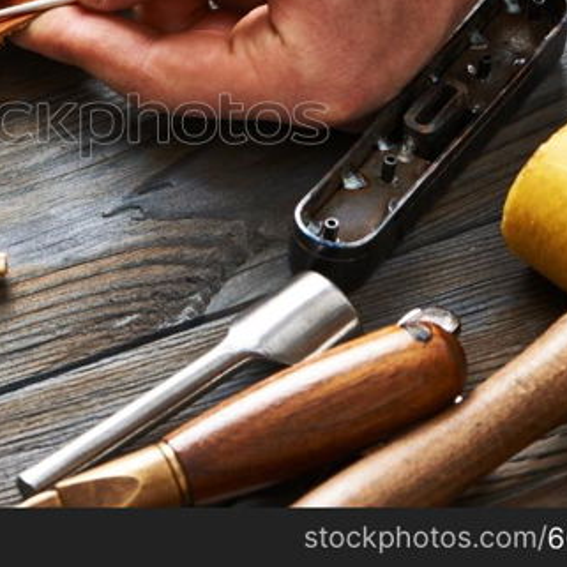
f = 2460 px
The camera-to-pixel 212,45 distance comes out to 25 inches.
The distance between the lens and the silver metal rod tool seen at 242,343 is 23 inches.
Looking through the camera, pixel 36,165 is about 25 inches away.
